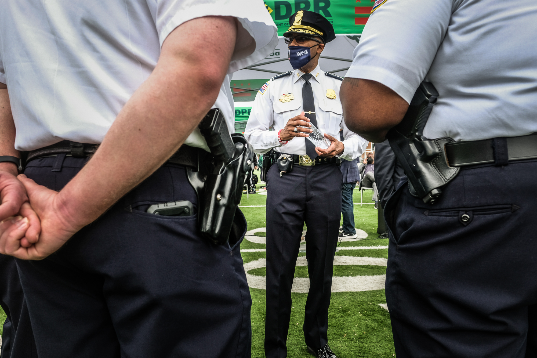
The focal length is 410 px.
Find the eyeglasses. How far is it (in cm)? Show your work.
Pixel: (300, 39)
Endpoints: (284, 39), (321, 42)
Size in the image = √((321 − 284)² + (42 − 39)²) = 37 px
True size ≈ 18.6 cm
Distance = focal length × true size / size in the image = 410 × 18.6 / 37 = 206.1 cm
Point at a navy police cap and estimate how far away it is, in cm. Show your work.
Pixel: (311, 25)
Endpoints: (289, 19), (334, 33)
Size in the image = √((334 − 289)² + (33 − 19)²) = 47 px
True size ≈ 23.8 cm
Distance = focal length × true size / size in the image = 410 × 23.8 / 47 = 207.6 cm
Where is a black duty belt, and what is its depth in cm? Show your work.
Pixel: (89, 150)
Endpoints: (29, 151), (210, 156)
Size in the image = √((210 − 29)² + (156 − 151)²) = 181 px
True size ≈ 30.8 cm
Distance = focal length × true size / size in the image = 410 × 30.8 / 181 = 69.8 cm
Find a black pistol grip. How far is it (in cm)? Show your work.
Pixel: (217, 136)
Endpoints: (209, 111), (227, 162)
Size in the image = √((227 − 209)² + (162 − 111)²) = 54 px
True size ≈ 9.6 cm
Distance = focal length × true size / size in the image = 410 × 9.6 / 54 = 72.9 cm
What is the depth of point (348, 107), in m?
0.912
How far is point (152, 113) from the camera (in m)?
0.584
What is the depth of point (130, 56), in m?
0.661
